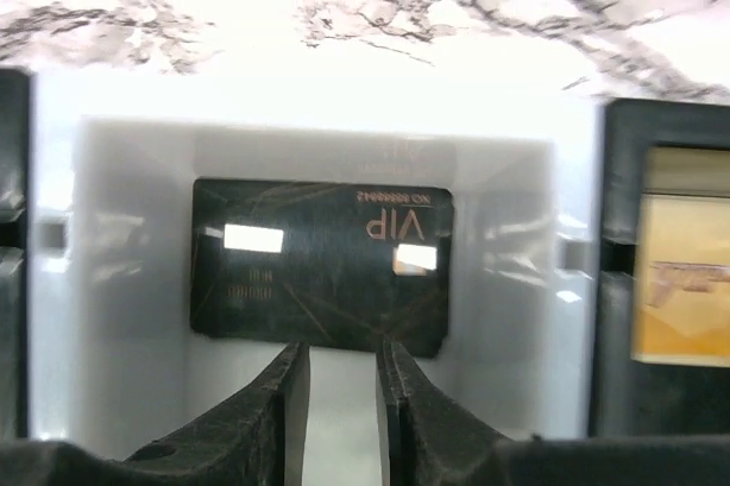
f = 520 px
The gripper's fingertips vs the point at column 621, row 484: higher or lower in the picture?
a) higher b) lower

a

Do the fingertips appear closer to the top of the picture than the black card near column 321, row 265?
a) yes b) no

b

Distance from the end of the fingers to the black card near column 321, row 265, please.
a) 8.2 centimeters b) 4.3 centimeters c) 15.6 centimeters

b

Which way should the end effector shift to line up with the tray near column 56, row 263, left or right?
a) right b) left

b

